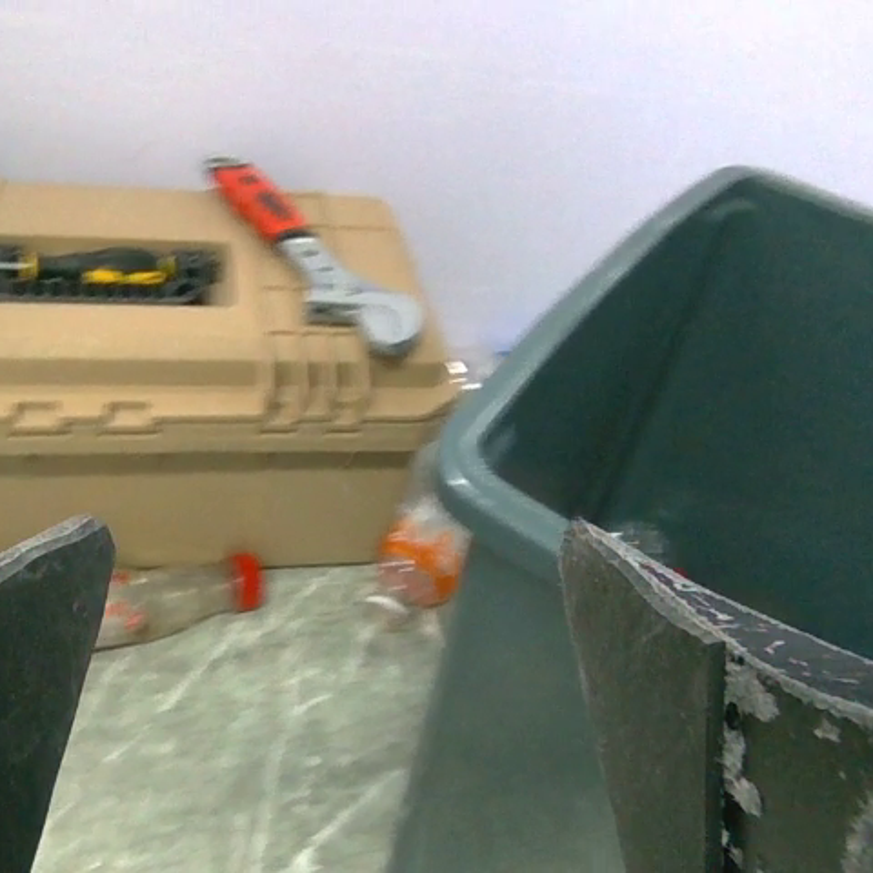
- Pushing the bin at 870,455 from its right side in the image, would it travel toward the middle or the edge of the photo?
= the middle
- After a horizontal flip of this frame, like a selfie preview, where would the red-capped bottle at 179,592 appear: left or right?
= right
- Relative to the bin at 870,455, is the camera's pointing error a leftward one?
= yes
- If the red-capped bottle at 179,592 switched sides relative to the gripper, would it end up on the camera's left?
= no
